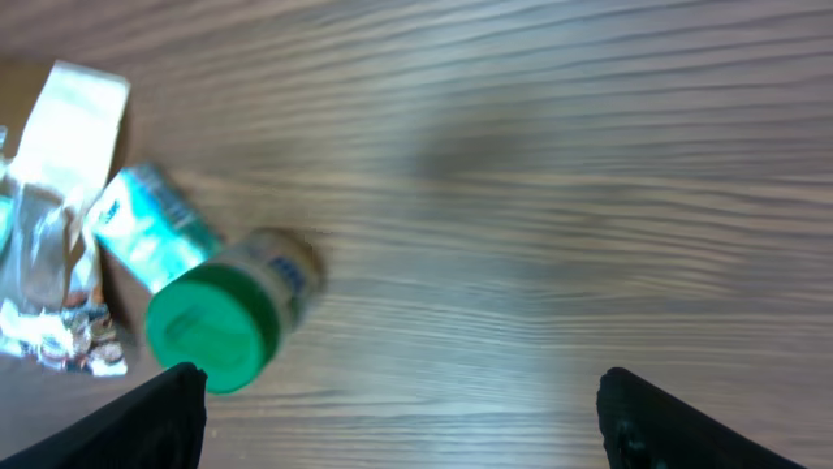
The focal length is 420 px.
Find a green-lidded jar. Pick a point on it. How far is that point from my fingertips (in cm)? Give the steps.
Where the fingertips would meet: pixel (411, 387), depth ≈ 9.5 cm
Green-lidded jar: pixel (227, 312), depth ≈ 20.5 cm
Forward = object depth - fingertip depth = 20.5 - 9.5 = 11.0 cm
Right of the fingertips ≈ -9.0 cm
Down from the fingertips ≈ 0.4 cm
Straight-line distance = √(forward² + right² + down²) = √(11.0² + (-9.0)² + 0.4²) = 14.2 cm
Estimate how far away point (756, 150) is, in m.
0.216
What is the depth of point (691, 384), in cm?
26.2
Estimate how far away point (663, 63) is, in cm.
21.1
